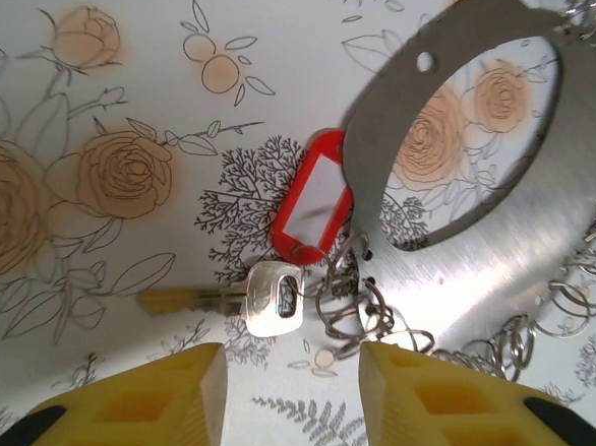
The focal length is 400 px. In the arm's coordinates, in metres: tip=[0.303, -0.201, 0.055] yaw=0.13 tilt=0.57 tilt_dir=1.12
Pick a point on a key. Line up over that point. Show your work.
Key: at (271, 298)
Spot straight below the gripper: (254, 321)
Gap right in the picture ≈ 0.006 m
Gap up in the picture ≈ 0.007 m
Picture right, in the arm's axes = (cos(yaw), sin(yaw)) = (cos(0.13), sin(0.13)) = (0.992, 0.130)
Picture up, in the arm's axes = (-sin(yaw), cos(yaw)) = (-0.130, 0.992)
Move = gap right × picture right + gap up × picture up = 0.006 × (0.992, 0.130) + 0.007 × (-0.130, 0.992) = (0.005, 0.008) m
Goal = tip + move = (0.303, -0.201) + (0.005, 0.008) = (0.308, -0.193) m
Length of the move = √(0.005² + 0.008²) = 0.009 m
Lined up before moving (within 0.02 m)? 0.009 < 0.02, so yes
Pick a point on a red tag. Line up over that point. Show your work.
Red tag: at (312, 197)
Spot straight below the gripper: (254, 321)
Gap right in the picture ≈ 0.021 m
Gap up in the picture ≈ 0.041 m
Picture right, in the arm's axes = (cos(yaw), sin(yaw)) = (cos(0.13), sin(0.13)) = (0.992, 0.130)
Picture up, in the arm's axes = (-sin(yaw), cos(yaw)) = (-0.130, 0.992)
Move = gap right × picture right + gap up × picture up = 0.021 × (0.992, 0.130) + 0.041 × (-0.130, 0.992) = (0.016, 0.043) m
Goal = tip + move = (0.303, -0.201) + (0.016, 0.043) = (0.319, -0.158) m
Length of the move = √(0.016² + 0.043²) = 0.046 m
Lined up before moving (within 0.02 m)? 0.046 ≥ 0.02, so no
